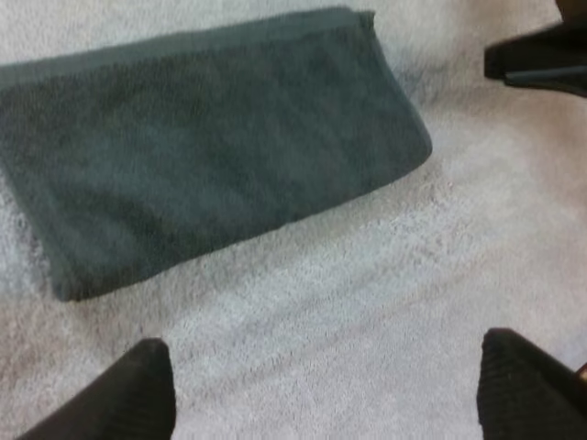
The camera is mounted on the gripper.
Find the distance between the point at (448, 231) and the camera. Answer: 17.9 inches.
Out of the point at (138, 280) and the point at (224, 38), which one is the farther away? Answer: The point at (224, 38).
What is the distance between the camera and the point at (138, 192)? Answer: 13.4 inches.
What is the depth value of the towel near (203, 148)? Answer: 14.4 inches.
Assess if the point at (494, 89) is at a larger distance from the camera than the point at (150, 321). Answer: Yes.
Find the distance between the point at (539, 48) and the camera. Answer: 13.3 inches.
